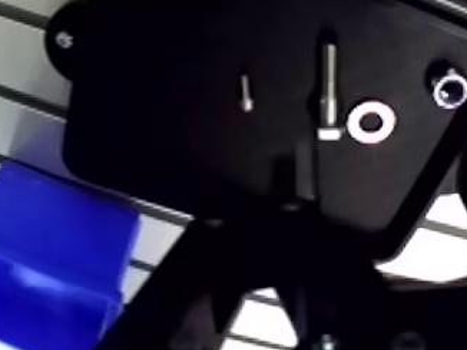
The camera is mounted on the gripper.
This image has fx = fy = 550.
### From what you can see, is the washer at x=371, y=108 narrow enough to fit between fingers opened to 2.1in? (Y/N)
Y.

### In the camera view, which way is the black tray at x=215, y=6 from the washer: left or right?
left

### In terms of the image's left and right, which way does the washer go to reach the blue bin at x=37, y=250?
left

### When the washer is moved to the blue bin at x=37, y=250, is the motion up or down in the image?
down

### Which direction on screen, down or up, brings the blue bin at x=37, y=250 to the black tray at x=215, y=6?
up

